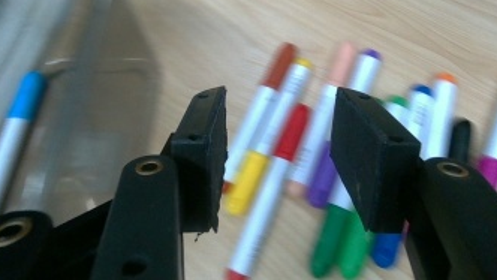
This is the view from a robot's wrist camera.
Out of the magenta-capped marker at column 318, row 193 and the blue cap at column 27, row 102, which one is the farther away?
It's the blue cap.
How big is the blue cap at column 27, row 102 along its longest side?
About 4.3 cm, I think.
